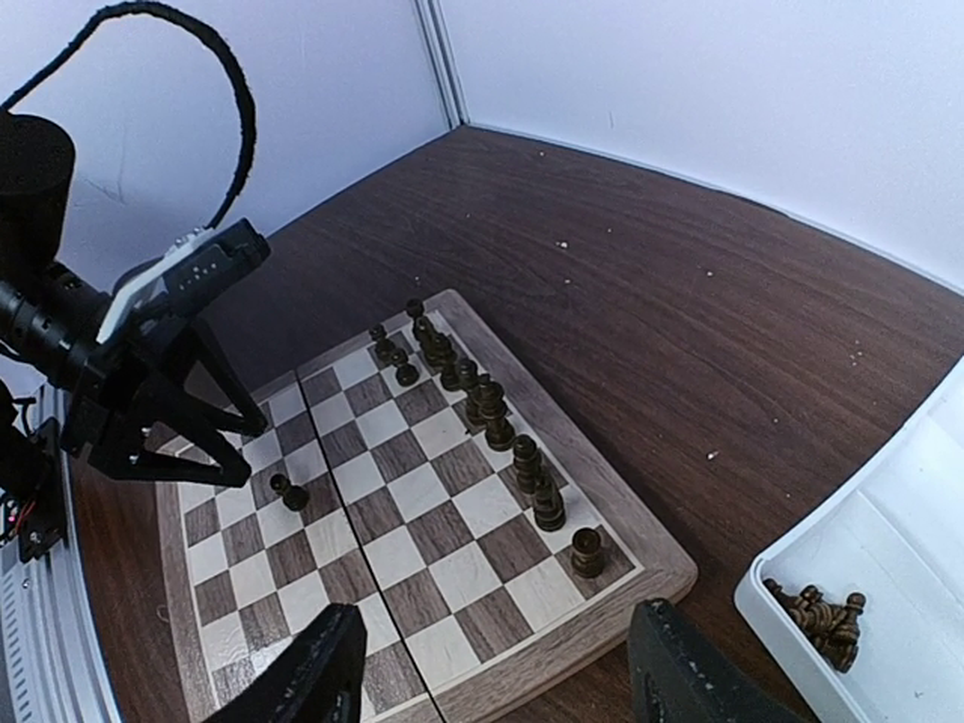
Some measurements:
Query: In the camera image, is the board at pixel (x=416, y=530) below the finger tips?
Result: No.
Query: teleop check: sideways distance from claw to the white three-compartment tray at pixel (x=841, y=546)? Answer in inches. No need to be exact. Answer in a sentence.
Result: Lining my fingers up with the white three-compartment tray takes a sideways move of 8 in to the right.
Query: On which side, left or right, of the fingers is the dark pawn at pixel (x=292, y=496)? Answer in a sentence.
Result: The dark pawn at pixel (x=292, y=496) is positioned to the gripper's left.
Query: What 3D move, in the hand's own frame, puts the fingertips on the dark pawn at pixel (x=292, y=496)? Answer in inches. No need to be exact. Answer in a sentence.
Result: The TCP reaches the dark pawn at pixel (x=292, y=496) after a tool-frame translation of 5 in to the left, 4 in down and 7 in forward.
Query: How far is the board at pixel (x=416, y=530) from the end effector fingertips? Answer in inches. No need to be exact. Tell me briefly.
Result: Straight-line range from the fingertips to the board: 7 in.
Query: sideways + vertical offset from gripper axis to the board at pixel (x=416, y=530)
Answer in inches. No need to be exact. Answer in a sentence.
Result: The sideways and vertical offset from the gripper's axis to the board at pixel (x=416, y=530) is 2 in to the left and 4 in down.
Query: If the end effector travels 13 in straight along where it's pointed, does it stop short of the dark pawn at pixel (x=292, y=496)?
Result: no
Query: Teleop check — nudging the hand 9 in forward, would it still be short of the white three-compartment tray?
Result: no
